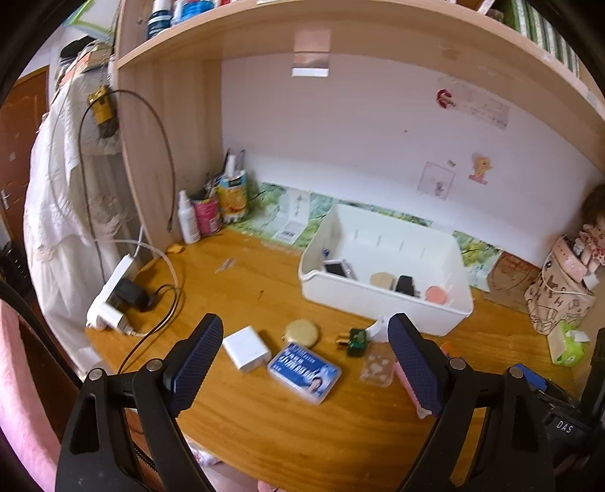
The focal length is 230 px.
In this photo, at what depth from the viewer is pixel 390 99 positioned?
36.7 cm

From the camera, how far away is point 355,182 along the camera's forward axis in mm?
505

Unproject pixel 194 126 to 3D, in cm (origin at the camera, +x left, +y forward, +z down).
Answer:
(25.8, 45.1, -29.9)

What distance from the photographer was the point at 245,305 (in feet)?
1.329

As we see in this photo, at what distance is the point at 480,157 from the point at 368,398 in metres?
0.496

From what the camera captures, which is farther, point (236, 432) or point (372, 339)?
point (372, 339)

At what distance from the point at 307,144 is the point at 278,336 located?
41.2 centimetres

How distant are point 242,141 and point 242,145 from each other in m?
0.012

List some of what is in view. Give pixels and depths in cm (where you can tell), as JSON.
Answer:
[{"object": "clear case", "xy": [376, 365]}, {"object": "white charger block", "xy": [247, 347], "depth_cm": 30.9}, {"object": "blue-labelled clear box", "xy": [304, 372]}, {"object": "green plug", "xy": [355, 341], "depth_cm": 31.8}, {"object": "gold round case", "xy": [301, 333], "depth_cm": 35.1}, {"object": "green tissue pack", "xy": [568, 346]}]

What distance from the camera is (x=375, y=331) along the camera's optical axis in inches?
13.38

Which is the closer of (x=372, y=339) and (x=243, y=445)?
(x=243, y=445)

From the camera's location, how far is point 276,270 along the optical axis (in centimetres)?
48.3

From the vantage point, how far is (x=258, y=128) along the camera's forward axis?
0.512m

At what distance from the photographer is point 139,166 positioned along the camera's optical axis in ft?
1.174

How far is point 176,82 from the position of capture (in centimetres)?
34.3

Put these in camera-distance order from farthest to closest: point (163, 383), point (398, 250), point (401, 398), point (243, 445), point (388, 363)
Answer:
point (398, 250)
point (388, 363)
point (401, 398)
point (243, 445)
point (163, 383)

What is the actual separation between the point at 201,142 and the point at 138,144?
18.6 cm

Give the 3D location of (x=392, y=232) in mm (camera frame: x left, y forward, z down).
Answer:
(-215, 525, -50)
